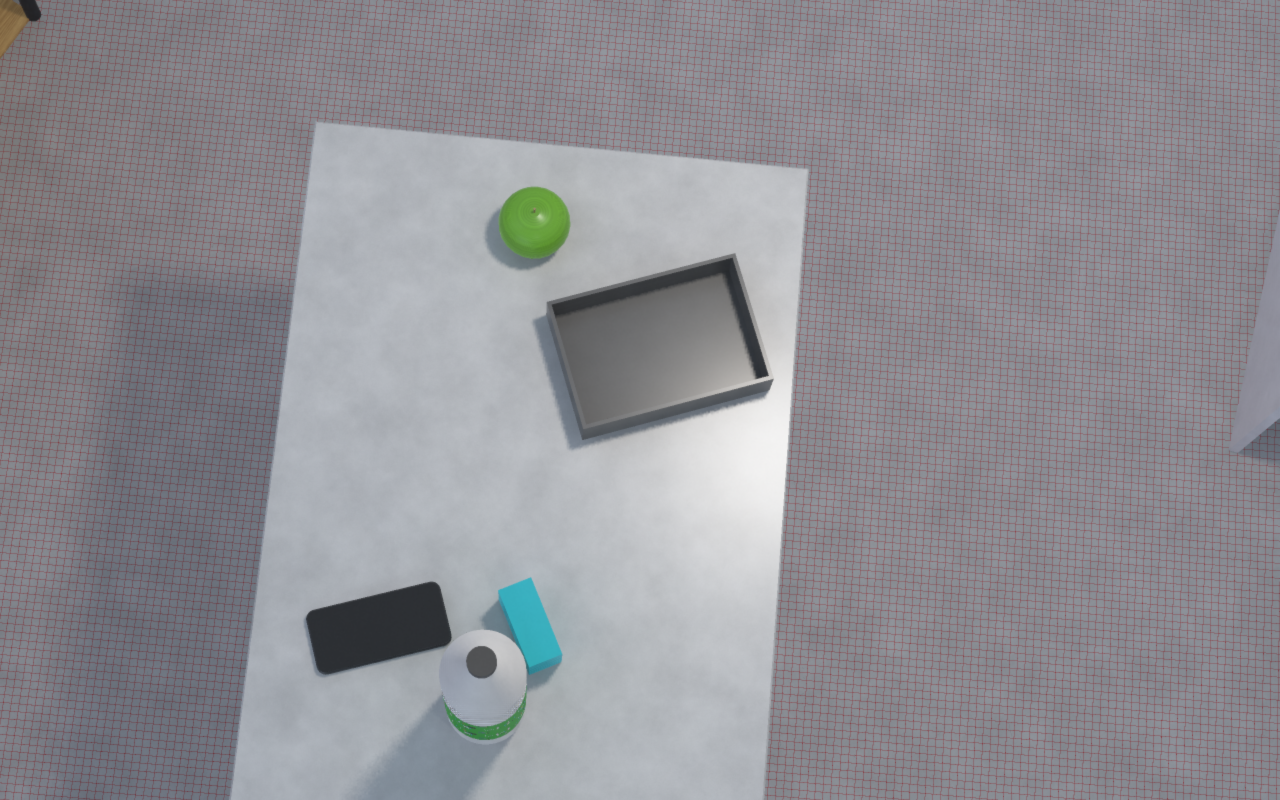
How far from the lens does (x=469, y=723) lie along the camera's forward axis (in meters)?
2.527

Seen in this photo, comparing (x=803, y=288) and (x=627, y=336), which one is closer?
(x=627, y=336)

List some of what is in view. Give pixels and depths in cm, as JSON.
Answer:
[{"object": "bottle", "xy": [484, 686], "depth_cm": 242.1}, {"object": "phone", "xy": [378, 628], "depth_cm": 270.1}]

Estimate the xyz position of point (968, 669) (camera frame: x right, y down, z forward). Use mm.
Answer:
(455, 374, 3404)

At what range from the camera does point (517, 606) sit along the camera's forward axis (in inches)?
104.93

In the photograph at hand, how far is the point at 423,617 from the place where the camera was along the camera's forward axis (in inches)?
106.54

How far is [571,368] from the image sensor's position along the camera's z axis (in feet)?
9.161

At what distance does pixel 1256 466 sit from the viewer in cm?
349.8

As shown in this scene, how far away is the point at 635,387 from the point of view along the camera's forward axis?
2.790 metres

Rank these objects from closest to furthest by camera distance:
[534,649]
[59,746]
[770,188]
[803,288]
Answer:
[534,649], [770,188], [59,746], [803,288]

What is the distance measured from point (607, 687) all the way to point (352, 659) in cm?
28.1

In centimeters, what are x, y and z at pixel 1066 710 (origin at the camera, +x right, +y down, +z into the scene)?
(59.0, 42.9, 339.6)

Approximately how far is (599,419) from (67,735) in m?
1.007

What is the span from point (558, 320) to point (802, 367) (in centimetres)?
77.1

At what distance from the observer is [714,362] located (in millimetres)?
2802

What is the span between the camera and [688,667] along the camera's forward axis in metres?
2.714

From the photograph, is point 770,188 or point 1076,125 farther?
point 1076,125

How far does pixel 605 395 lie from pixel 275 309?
86.0 cm
